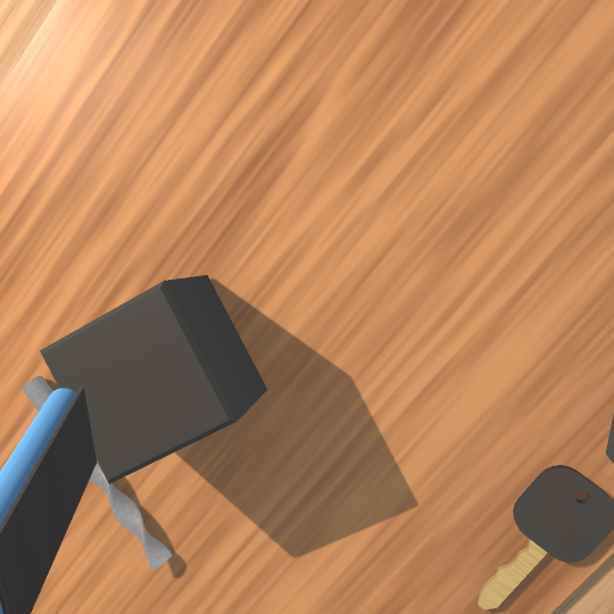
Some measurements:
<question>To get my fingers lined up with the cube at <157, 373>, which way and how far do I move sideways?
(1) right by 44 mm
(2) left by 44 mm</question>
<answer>(2)</answer>
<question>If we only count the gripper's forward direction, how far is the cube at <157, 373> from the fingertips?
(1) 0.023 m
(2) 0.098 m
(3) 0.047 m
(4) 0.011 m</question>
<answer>(3)</answer>
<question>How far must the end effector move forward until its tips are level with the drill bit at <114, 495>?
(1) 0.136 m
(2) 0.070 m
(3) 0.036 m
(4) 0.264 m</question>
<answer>(2)</answer>
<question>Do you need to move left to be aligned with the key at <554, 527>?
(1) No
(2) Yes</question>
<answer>(1)</answer>
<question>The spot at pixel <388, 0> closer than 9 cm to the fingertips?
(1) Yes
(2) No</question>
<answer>(2)</answer>
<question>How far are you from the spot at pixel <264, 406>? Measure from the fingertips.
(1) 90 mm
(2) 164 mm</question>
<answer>(1)</answer>
